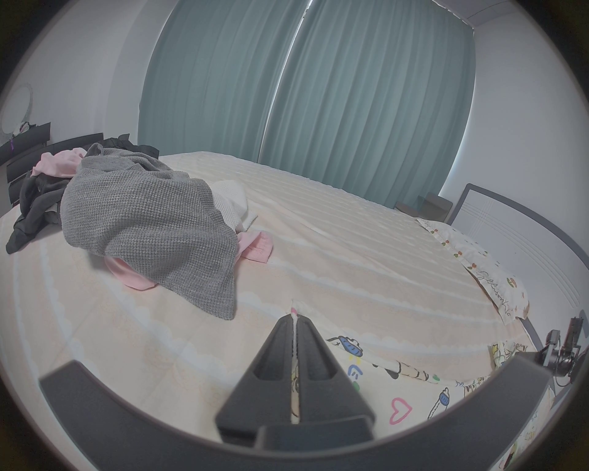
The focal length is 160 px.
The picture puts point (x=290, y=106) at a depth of forty inches.
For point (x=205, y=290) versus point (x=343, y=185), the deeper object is point (x=343, y=185).
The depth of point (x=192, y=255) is six inches.
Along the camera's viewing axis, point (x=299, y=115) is forty-one inches out.
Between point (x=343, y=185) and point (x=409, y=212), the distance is twenty-four inches.
